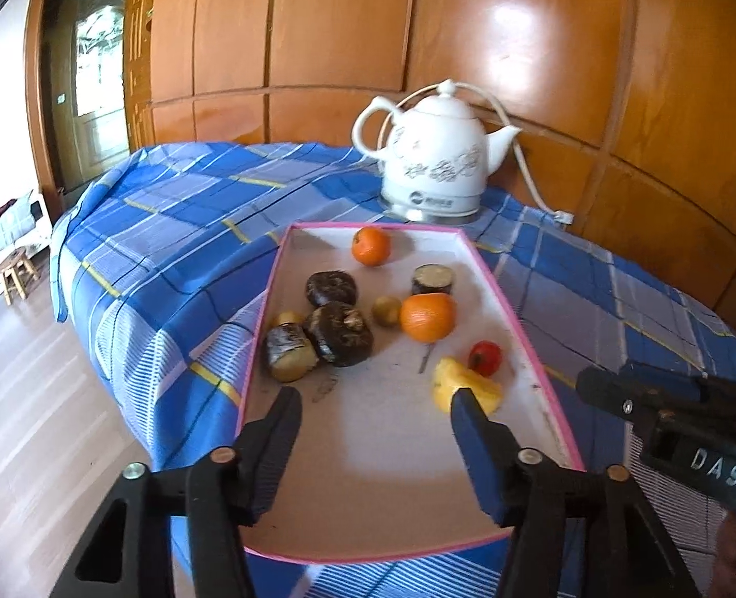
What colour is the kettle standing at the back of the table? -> The kettle is white.
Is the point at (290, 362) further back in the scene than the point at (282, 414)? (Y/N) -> Y.
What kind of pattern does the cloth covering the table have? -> Plaid or checked
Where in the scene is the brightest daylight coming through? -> The window at upper left
